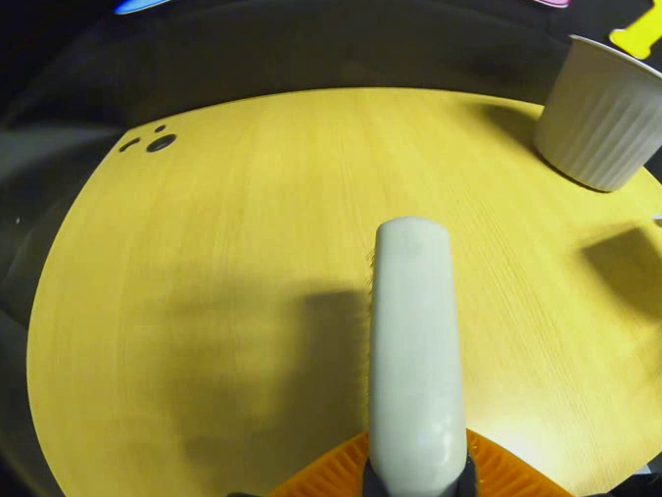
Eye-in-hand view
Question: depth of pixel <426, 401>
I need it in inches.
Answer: 3.7 inches from the camera.

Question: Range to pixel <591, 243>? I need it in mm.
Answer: Around 251 millimeters.

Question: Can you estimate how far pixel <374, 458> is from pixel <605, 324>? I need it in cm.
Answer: Best guess: 25.0 centimeters.

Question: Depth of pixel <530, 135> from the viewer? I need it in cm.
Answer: Roughly 40.0 centimeters from the viewpoint.

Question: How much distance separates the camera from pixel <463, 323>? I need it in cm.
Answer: Roughly 20.9 centimeters from the viewpoint.

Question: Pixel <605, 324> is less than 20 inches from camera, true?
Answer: Yes.

